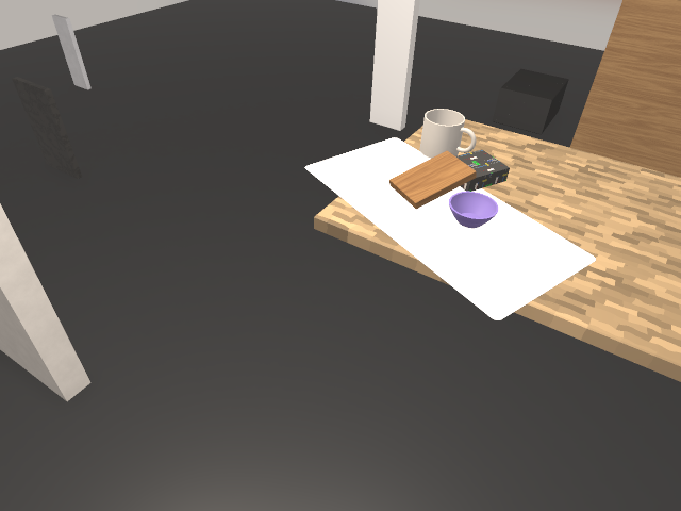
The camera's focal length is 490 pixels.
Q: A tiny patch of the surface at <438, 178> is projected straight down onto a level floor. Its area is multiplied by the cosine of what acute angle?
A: 14°.
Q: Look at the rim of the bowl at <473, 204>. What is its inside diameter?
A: 80 mm.
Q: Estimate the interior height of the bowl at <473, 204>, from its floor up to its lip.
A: 32 mm.
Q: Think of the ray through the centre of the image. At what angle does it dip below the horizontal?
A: 40°.
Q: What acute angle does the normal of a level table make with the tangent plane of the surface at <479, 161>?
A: 90°.
